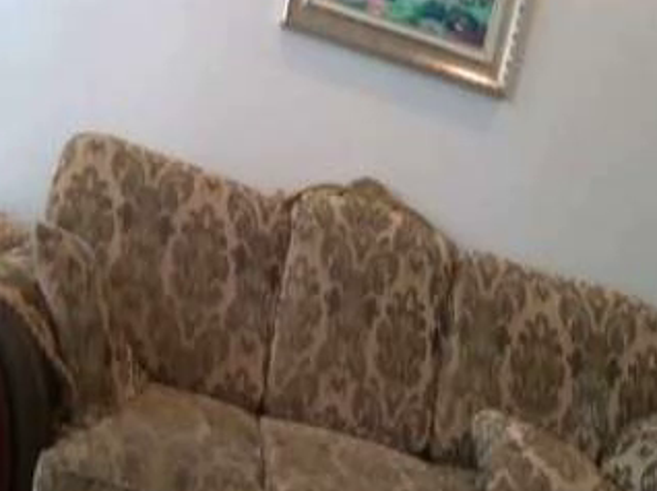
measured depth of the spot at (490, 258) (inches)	89.2
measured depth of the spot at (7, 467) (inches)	55.2
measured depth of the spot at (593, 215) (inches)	100.3
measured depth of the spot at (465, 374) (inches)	85.2
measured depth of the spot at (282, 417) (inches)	78.8
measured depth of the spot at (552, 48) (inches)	98.1
